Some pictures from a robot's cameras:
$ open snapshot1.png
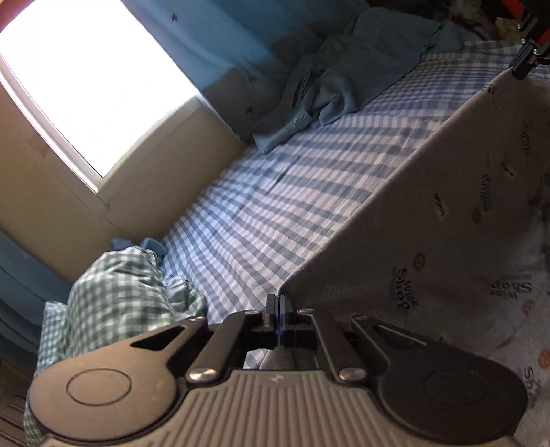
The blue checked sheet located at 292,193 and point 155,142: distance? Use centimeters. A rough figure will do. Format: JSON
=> {"estimate_cm": 55}
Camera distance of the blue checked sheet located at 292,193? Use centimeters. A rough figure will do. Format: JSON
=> {"estimate_cm": 52}
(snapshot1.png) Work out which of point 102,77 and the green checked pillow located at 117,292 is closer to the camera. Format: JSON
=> {"estimate": "green checked pillow located at 117,292"}
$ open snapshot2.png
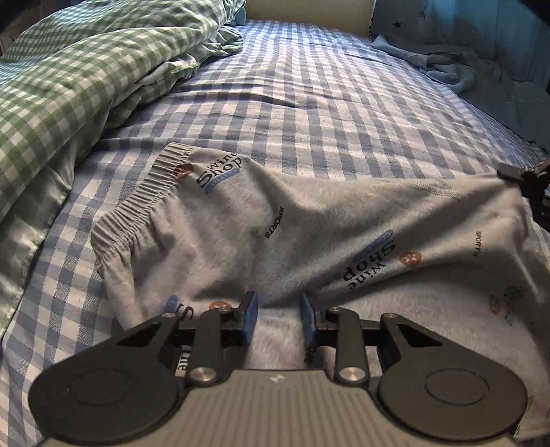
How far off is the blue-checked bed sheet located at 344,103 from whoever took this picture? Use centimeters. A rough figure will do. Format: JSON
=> {"estimate_cm": 33}
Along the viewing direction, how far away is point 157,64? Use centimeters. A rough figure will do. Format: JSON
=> {"estimate_cm": 24}
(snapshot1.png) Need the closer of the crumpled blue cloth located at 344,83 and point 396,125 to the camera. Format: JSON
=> {"estimate": "point 396,125"}
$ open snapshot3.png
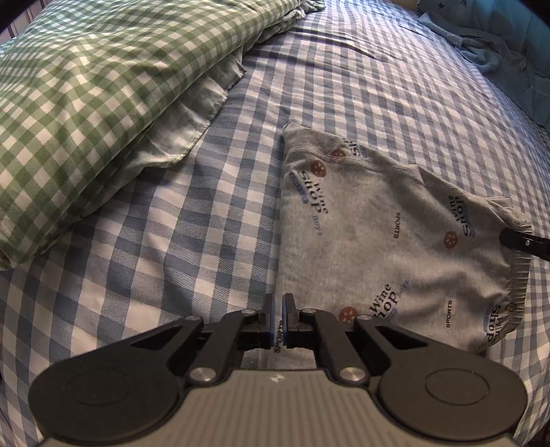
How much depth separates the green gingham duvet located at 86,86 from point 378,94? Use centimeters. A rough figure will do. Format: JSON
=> {"estimate_cm": 20}
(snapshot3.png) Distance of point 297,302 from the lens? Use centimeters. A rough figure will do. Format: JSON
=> {"estimate_cm": 19}
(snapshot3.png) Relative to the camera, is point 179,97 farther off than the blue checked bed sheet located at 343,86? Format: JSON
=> {"estimate": false}
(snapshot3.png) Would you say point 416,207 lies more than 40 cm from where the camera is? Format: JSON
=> {"estimate": false}
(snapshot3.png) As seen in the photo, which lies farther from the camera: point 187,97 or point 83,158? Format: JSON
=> {"estimate": "point 187,97"}
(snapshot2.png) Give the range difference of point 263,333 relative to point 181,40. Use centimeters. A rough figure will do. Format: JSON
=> {"estimate_cm": -11}
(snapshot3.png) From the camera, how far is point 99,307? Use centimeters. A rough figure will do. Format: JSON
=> {"estimate_cm": 19}
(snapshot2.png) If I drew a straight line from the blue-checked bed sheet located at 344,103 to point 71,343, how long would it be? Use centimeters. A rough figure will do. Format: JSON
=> {"estimate_cm": 41}
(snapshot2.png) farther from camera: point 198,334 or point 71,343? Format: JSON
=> {"estimate": "point 71,343"}
